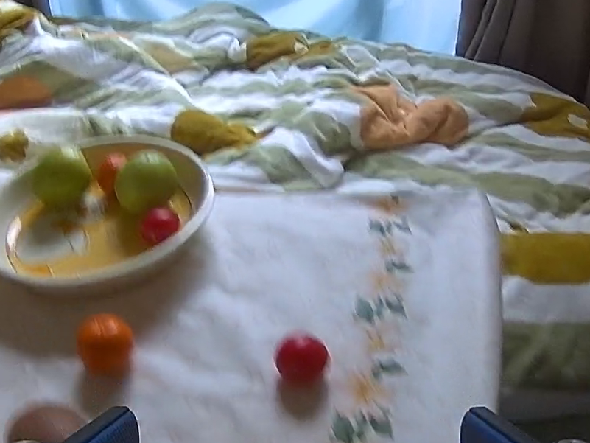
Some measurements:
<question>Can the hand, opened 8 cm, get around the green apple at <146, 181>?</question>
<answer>Yes.</answer>
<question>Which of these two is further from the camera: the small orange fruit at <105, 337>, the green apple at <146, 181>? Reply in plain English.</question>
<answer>Given the small orange fruit at <105, 337> and the green apple at <146, 181>, the farther one from the lens is the green apple.</answer>
